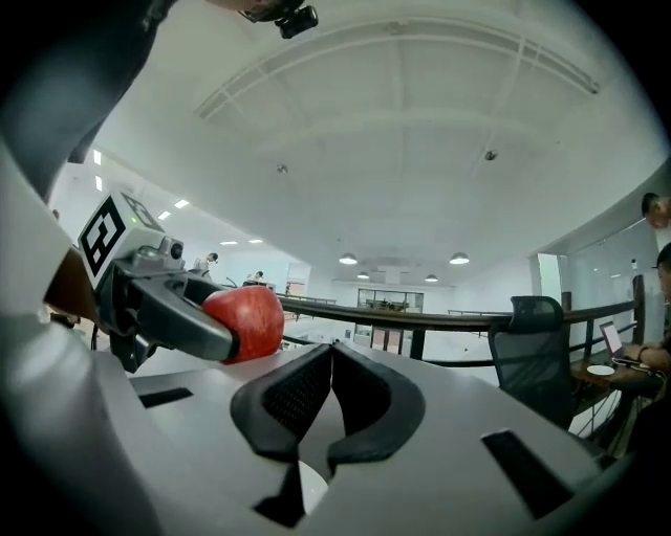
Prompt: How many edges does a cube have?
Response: Twelve edges.

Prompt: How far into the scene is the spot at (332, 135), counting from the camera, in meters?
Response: About 2.17 meters from the camera.

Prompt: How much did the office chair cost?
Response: Can't tell from the photo.

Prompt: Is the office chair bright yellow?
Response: No, it's black.

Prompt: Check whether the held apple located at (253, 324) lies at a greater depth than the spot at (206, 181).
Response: No

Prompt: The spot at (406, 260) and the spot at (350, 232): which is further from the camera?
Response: Looks like the spot at (406, 260).

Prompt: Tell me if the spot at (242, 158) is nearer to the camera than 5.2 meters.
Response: Yes

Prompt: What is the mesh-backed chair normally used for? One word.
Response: Sitting

